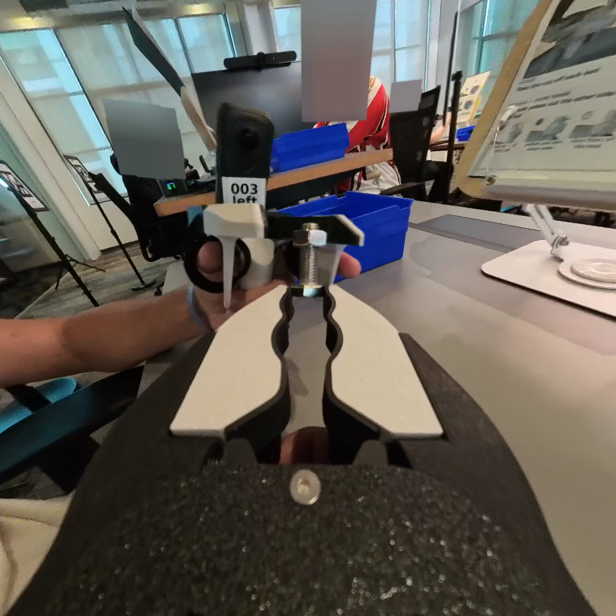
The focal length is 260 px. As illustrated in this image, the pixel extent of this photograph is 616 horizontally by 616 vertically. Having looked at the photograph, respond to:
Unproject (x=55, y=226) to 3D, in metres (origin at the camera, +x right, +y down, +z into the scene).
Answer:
(-3.690, -1.183, 3.774)

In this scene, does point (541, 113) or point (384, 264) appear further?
point (384, 264)

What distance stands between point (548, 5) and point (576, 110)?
14.8cm

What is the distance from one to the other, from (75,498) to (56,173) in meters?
5.460

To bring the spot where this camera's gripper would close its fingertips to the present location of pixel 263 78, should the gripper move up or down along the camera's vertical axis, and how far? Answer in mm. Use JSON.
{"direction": "up", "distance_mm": 2851}

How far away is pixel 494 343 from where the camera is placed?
0.894 ft

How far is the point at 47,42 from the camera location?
325.1cm

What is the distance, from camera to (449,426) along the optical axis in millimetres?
64

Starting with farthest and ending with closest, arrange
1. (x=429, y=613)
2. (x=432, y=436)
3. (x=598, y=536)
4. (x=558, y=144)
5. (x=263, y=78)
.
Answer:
1. (x=263, y=78)
2. (x=558, y=144)
3. (x=598, y=536)
4. (x=432, y=436)
5. (x=429, y=613)

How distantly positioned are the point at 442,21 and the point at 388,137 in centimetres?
581.5

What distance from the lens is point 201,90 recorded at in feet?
9.982

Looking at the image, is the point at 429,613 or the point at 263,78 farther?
the point at 263,78

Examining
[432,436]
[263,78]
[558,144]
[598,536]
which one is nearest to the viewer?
[432,436]

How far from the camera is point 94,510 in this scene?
1.93 inches

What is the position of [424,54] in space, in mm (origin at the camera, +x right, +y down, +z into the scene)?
(2216, -4812, 4897)

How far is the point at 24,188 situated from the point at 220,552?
2363 millimetres

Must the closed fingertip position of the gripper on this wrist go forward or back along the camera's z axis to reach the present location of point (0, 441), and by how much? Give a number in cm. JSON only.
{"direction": "forward", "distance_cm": 20.7}

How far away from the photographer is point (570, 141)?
0.860 feet

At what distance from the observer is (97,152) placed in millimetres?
3855

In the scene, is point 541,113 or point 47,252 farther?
point 47,252

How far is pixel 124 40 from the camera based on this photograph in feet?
11.470

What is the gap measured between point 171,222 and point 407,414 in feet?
7.075

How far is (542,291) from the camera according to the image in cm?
32.2

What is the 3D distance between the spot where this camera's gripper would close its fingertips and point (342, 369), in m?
0.071

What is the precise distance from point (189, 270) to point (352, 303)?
127 millimetres

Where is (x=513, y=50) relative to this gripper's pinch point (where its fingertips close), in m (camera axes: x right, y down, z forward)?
(0.256, -0.311, 0.178)

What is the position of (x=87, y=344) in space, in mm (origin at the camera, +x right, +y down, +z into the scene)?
(-284, 47, 333)
